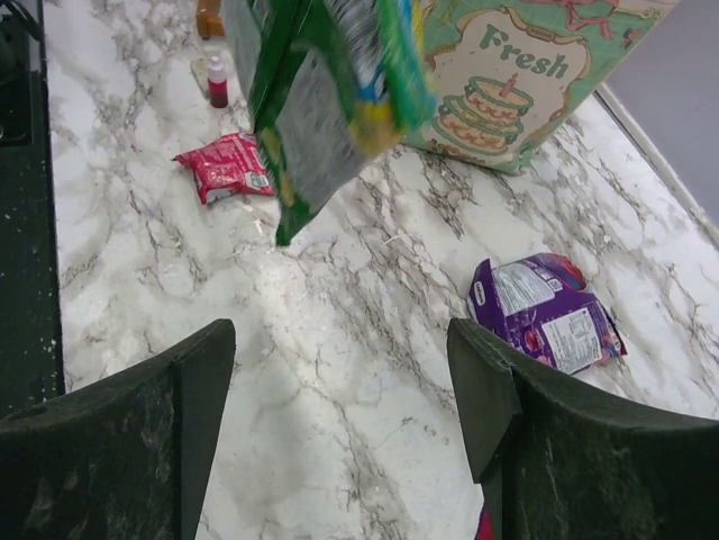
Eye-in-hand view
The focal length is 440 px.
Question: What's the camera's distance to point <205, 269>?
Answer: 40 cm

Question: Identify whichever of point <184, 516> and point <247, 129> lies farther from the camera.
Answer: point <247, 129>

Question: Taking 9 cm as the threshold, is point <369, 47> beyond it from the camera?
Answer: yes

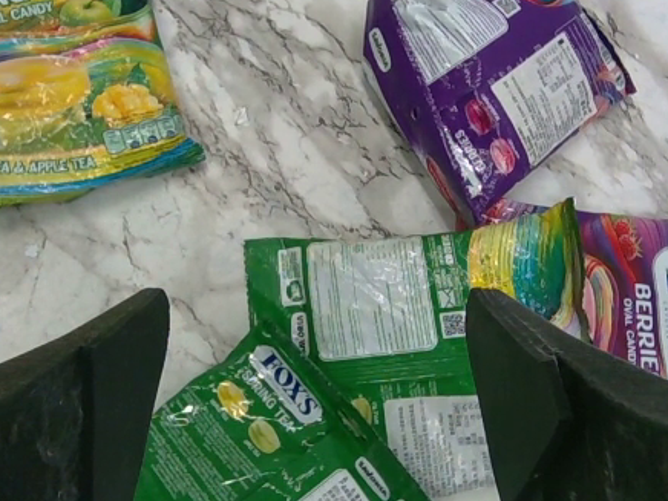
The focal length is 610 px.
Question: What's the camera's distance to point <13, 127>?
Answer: 27 cm

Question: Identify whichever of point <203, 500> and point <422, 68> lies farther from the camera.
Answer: point <422, 68>

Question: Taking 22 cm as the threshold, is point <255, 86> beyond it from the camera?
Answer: yes

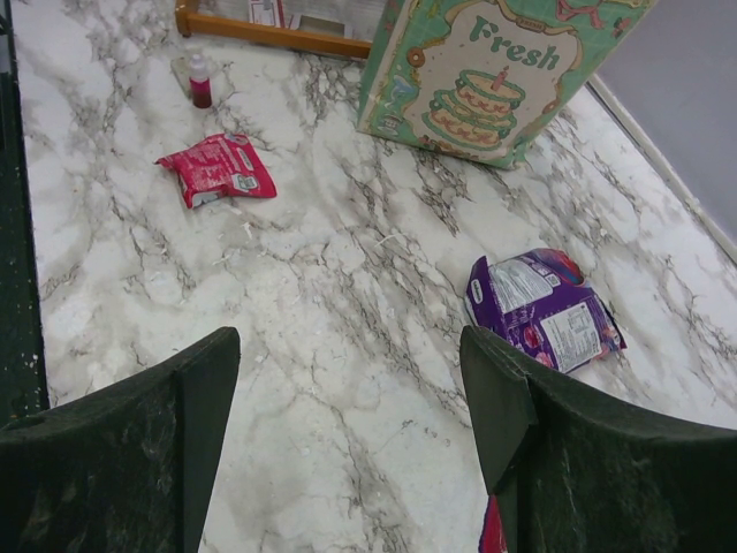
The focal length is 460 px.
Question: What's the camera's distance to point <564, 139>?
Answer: 59 cm

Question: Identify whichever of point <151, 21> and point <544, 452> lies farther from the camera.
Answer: point <151, 21>

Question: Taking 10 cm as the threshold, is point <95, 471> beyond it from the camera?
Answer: no

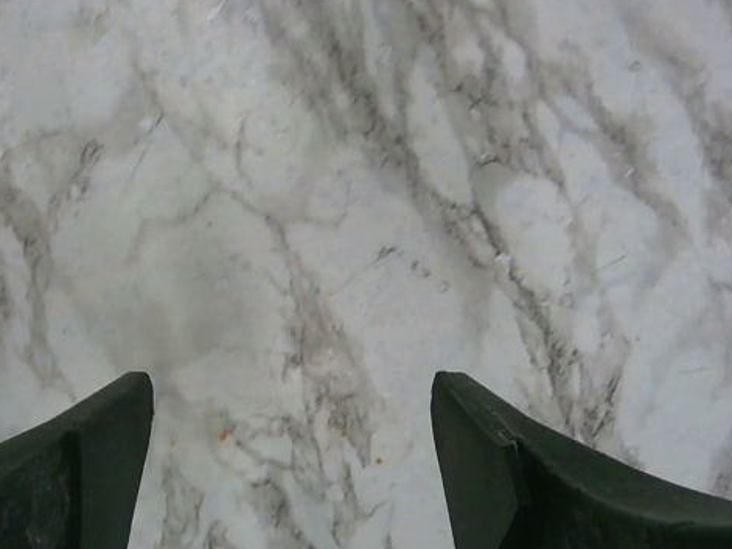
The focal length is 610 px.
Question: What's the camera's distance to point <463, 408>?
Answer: 12 cm

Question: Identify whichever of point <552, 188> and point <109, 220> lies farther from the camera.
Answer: point <552, 188>

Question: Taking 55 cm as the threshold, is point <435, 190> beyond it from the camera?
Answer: no

